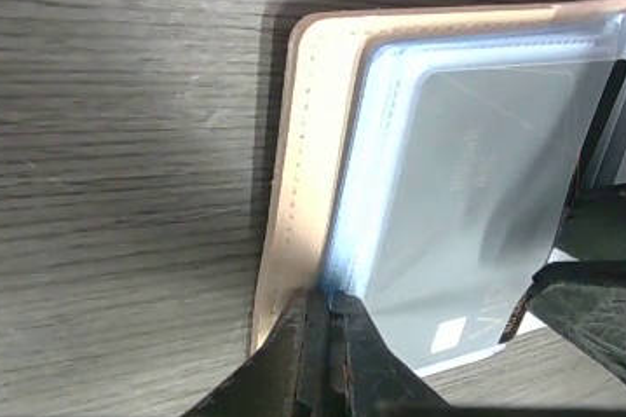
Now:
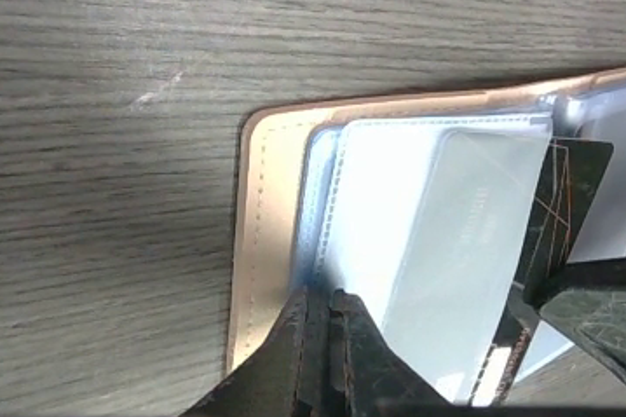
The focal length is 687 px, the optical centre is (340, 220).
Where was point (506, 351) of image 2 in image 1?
hidden
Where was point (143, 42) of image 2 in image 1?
out of view
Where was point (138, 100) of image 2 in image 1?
out of view
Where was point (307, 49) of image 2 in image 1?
out of view
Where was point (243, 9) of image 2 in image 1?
out of view
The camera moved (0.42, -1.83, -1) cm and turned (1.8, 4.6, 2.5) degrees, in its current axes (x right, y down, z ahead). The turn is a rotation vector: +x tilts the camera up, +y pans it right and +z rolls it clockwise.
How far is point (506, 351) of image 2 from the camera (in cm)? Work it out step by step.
In image 1: hidden, so can't triangulate
Estimated depth ≈ 20.4 cm
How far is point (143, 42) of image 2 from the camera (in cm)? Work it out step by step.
In image 1: out of view, so can't triangulate
Estimated depth ≈ 10.6 cm
